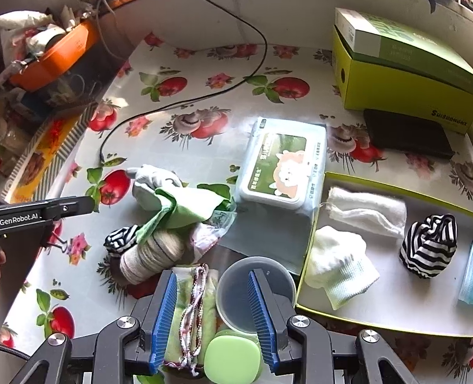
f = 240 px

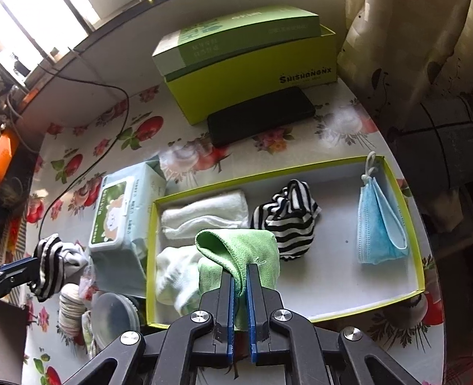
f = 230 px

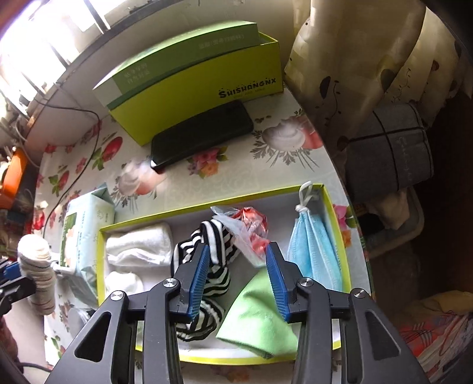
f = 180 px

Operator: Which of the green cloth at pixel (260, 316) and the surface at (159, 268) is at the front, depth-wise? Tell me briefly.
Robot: Pretty sure it's the green cloth at pixel (260, 316).
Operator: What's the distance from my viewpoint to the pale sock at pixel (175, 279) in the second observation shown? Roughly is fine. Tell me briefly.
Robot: About 21cm.
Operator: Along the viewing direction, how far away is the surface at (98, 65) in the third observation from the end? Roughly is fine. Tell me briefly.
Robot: 53cm from the camera.
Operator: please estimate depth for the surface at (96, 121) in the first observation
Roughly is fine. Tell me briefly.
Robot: Looks like 42cm.
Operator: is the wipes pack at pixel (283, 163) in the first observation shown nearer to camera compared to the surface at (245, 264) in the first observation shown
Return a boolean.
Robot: false
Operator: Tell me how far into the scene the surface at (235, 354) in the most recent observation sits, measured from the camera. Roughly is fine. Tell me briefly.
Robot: Close to 13cm.
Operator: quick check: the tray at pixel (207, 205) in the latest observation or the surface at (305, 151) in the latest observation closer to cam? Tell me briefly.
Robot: Looks like the tray at pixel (207, 205) in the latest observation.
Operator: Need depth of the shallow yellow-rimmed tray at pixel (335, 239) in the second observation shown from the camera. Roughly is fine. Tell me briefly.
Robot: It's roughly 22cm from the lens.
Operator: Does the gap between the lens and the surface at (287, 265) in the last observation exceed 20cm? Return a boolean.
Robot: false
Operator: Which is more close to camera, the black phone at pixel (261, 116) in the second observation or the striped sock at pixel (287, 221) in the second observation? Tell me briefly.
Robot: It looks like the striped sock is nearer.
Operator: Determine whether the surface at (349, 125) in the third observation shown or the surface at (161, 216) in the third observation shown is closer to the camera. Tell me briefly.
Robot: The surface at (161, 216) in the third observation shown is in front.
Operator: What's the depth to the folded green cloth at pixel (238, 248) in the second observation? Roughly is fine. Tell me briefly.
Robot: Maybe 13cm.
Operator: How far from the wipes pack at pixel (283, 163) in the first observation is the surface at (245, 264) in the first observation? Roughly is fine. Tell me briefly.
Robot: They're about 11cm apart.
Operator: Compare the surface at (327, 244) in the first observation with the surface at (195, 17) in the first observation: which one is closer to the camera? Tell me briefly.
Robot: the surface at (327, 244) in the first observation
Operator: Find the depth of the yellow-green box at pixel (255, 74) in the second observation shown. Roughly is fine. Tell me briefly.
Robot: Around 31cm.
